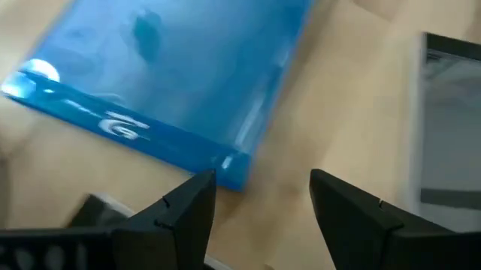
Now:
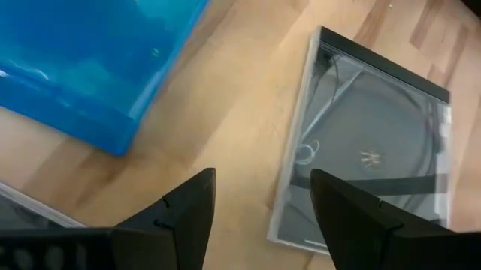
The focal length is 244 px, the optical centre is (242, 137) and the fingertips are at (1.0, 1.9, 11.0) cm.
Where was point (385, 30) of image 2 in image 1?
out of view
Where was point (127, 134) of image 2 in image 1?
[240, 168]
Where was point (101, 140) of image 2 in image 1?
[215, 174]
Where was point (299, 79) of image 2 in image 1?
[406, 92]
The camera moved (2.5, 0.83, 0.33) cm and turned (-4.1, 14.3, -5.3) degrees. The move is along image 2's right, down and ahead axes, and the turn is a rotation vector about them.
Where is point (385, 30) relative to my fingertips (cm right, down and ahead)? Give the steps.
Match in image 1: out of view, so can't triangulate
Estimated depth: about 19.7 cm
Right of the camera: about 11.7 cm
Down from the camera: about -8.8 cm
Offset = (right, down, depth) - fingertips = (11.7, -8.8, 19.7) - (1.0, 1.9, 11.0) = (10.7, -10.7, 8.7) cm
Between the fingers? no
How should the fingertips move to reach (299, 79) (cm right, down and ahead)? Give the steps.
Match in image 1: (406, 92)
Lens distortion: small
Without the rotation = (406, 92) rotated by (4.1, -14.3, 5.3) degrees = (334, 91)
Disparity in x = 334 - 299 = 35 px
Pixels from centre = 334 - 242 = 92 px
Depth = (focal length * move right - pixels from centre * move ahead) / disparity = (244 * 2.5 - 92 * 0.33) / 35 = (610 - 30.36) / 35 = 579.64 / 35 = 16.6 cm
Right of the camera = (x - centre x) * depth / focal length = (299 - 242) * 16.6 / 244 = 3.9 cm
Down from the camera = (y - centre y) * depth / focal length = (79 - 137) * 16.6 / 244 = -3.9 cm
Offset = (right, down, depth) - fingertips = (3.9, -3.9, 16.6) - (1.0, 1.9, 11.0) = (2.9, -5.8, 5.6) cm
Between the fingers? no
